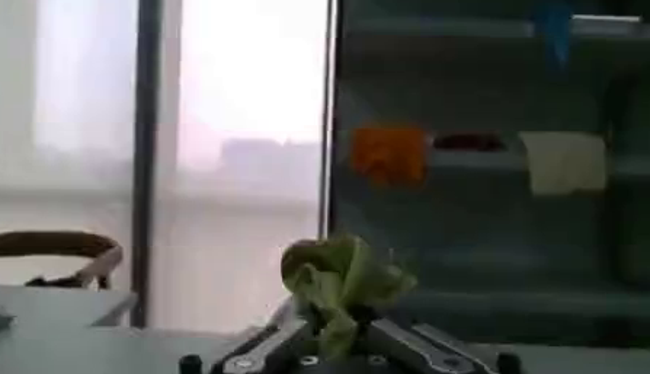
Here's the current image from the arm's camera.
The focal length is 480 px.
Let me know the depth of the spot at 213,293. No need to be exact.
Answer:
71 in.
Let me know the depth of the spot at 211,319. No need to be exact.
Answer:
71 in.
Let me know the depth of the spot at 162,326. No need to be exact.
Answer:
71 in.
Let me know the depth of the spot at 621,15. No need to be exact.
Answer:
61 in.
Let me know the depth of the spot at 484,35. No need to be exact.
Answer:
49 in.
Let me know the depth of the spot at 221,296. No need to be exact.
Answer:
71 in.
